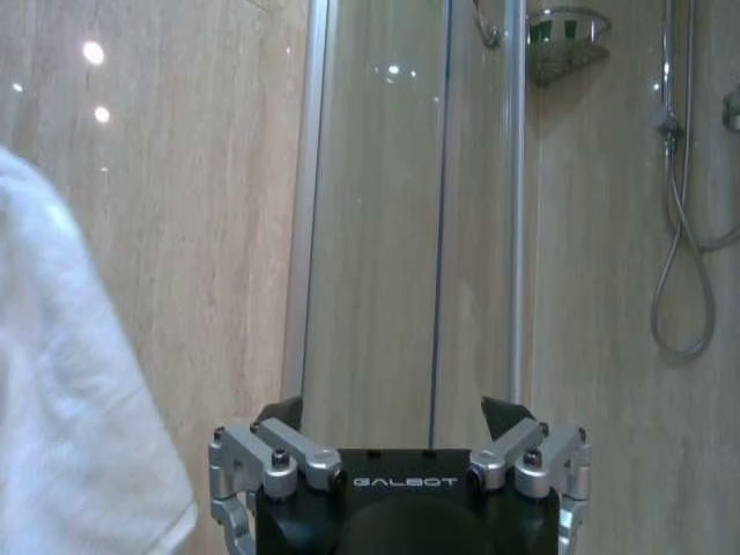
z offset the surface at (539, 133) from the surface at (488, 174)	83.6 cm
the surface at (148, 172) depth estimate	63.0 cm
nearer item, the surface at (615, 43) vs the surface at (191, 404)	the surface at (191, 404)
